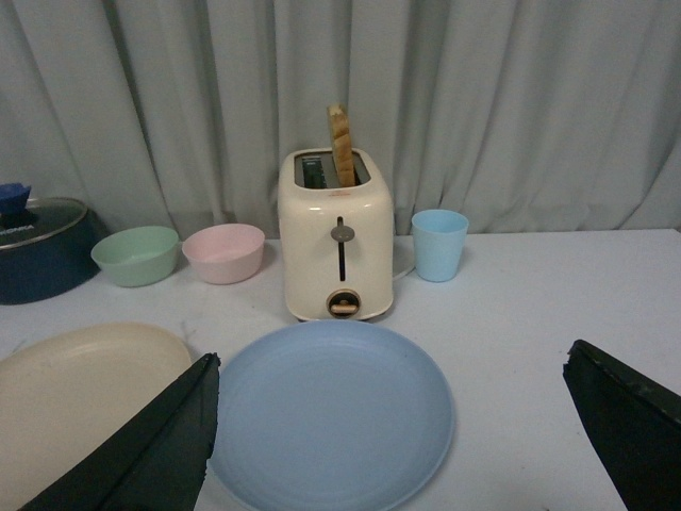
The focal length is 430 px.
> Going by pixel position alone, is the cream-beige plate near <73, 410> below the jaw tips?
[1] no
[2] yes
[2]
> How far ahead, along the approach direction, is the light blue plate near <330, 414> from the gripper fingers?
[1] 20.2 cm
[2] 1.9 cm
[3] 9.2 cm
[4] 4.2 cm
[1]
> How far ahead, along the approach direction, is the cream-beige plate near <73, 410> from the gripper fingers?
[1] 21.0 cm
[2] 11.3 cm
[1]
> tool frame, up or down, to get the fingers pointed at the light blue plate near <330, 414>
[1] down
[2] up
[1]
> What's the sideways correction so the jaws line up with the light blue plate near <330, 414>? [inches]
Left by 0.7 in
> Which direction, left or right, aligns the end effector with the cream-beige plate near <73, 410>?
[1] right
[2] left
[2]
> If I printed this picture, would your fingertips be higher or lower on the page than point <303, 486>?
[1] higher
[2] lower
[1]
